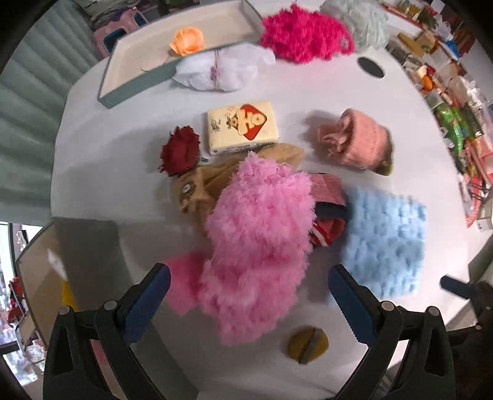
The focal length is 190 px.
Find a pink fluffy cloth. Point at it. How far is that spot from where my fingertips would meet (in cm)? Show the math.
Where the fingertips would meet: pixel (248, 259), depth ≈ 13.1 cm
Pink fluffy cloth: pixel (261, 221), depth ≈ 12.2 cm
Ahead = object depth − fingertip depth = 12.2 − 13.1 = -0.9 cm
Right of the fingertips ≈ 0.8 cm
Down from the fingertips ≈ -2.8 cm
Straight-line distance = √(ahead² + right² + down²) = √((-0.9)² + 0.8² + (-2.8)²) = 3.0 cm
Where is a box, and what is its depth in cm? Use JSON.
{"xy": [242, 127], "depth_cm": 18.2}
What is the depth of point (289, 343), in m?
0.18
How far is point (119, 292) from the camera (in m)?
0.17
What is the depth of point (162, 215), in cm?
20.0
